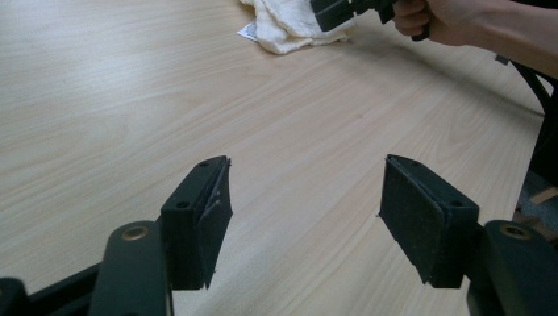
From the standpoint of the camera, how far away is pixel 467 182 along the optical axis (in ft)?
0.809

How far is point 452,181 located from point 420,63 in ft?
0.669

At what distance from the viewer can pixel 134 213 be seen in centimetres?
16.0

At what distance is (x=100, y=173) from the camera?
0.558 feet

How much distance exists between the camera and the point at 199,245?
0.070m

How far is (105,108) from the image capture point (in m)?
0.202

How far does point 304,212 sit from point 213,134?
0.285 ft

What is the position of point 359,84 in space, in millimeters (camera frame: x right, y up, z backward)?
(89, 78, -306)

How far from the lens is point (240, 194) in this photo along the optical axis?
184 mm

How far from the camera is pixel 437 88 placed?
345 millimetres

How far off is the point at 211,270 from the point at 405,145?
0.750 ft

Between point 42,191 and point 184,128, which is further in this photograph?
point 184,128

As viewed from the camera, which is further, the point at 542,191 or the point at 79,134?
the point at 542,191

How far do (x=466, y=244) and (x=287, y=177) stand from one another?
139 millimetres

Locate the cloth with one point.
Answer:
(283, 26)

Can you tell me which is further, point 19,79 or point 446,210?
point 19,79

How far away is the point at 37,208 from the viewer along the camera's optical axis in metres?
0.149

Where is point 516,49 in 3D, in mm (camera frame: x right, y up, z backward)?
(265, 120, -313)
